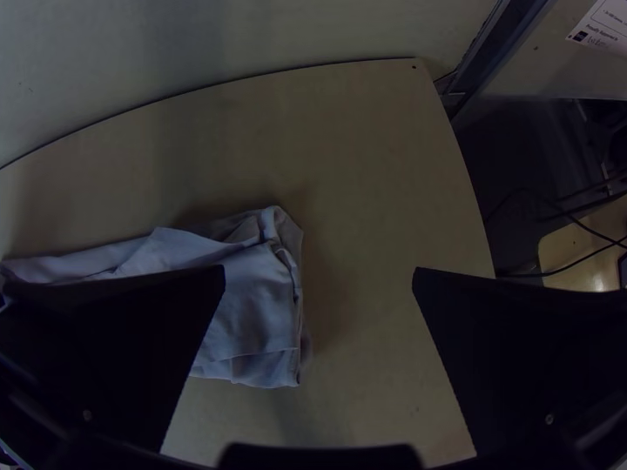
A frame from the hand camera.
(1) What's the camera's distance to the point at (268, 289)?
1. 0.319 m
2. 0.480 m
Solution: 1. 0.319 m
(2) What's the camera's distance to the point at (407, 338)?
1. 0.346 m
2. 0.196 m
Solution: 1. 0.346 m
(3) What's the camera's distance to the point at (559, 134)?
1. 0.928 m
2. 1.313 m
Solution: 2. 1.313 m
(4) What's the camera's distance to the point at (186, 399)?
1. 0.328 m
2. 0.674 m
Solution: 1. 0.328 m
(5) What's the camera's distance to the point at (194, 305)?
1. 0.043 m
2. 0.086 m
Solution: 2. 0.086 m
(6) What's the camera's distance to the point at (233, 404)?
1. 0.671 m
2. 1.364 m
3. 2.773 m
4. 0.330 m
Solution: 4. 0.330 m
